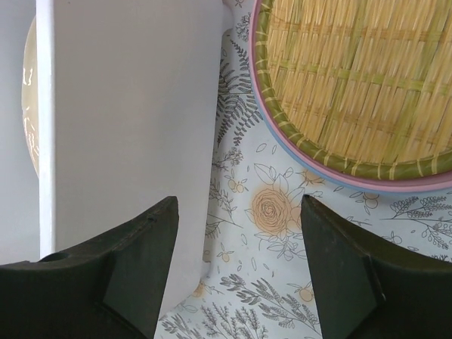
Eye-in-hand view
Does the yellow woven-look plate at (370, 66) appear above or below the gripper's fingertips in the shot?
above
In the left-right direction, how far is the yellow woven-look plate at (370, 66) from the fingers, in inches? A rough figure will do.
right: 3 inches
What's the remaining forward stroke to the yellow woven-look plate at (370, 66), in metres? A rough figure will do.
0.09 metres
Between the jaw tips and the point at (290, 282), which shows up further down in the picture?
the point at (290, 282)
